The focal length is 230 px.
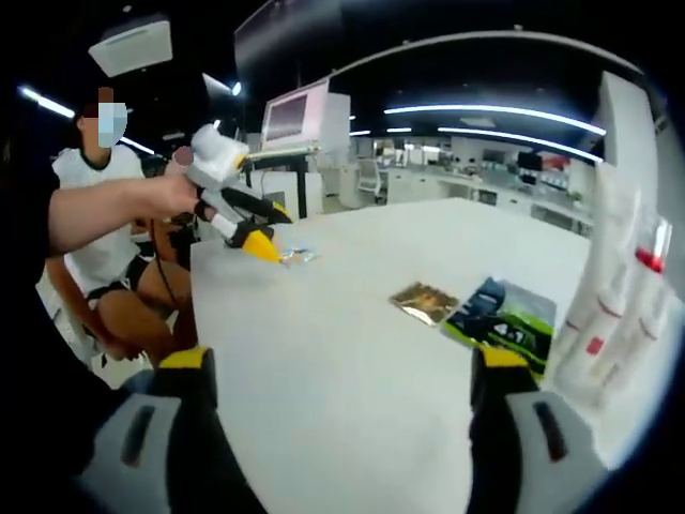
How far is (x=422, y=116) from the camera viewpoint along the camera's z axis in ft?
13.801

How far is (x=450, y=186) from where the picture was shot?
2536 millimetres

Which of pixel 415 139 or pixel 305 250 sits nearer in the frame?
pixel 305 250

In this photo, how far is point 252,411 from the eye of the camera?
118 millimetres

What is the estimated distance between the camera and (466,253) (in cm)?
36.6

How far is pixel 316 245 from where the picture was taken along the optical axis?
0.394 metres

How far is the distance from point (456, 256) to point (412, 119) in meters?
5.282

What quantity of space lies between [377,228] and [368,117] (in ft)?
17.571

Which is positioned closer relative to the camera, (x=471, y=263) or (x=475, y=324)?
(x=475, y=324)

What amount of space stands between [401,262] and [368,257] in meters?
0.052

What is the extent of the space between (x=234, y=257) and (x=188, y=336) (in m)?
0.536

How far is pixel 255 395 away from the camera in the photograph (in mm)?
131

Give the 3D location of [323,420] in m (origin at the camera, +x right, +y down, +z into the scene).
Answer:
(-0.012, 0.109, 0.118)

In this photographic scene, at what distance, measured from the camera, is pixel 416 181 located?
2.636 m

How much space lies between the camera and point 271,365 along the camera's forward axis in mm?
159

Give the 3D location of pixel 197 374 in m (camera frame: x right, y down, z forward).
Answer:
(-0.062, 0.051, 0.071)

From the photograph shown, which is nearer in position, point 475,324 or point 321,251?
point 475,324

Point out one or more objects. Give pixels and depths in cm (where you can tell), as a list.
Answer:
- seated person (102, 257)
- gold packet (424, 302): 23.8 cm
- green packet (503, 318): 19.2 cm
- pouch (297, 256): 35.0 cm
- tubes (610, 311)
